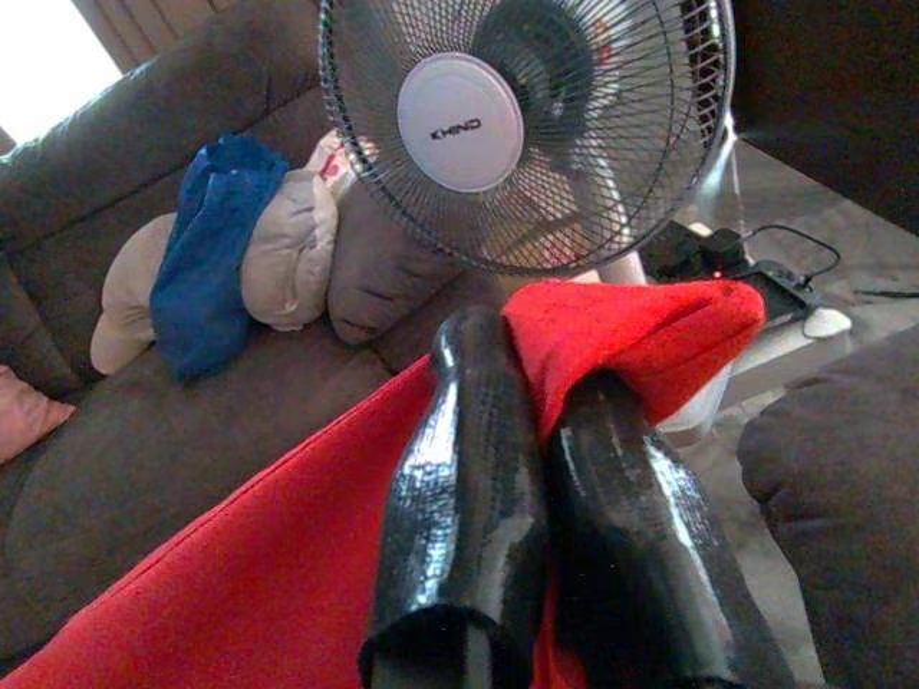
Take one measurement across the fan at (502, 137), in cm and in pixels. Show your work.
Actual size ≈ 34.3 cm
Edge pixels: (343, 137), (721, 137)
Size in pixels = 721 - 343 = 378 px
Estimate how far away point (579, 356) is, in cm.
6.6
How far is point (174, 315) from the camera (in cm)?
92.9
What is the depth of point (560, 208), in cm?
51.5
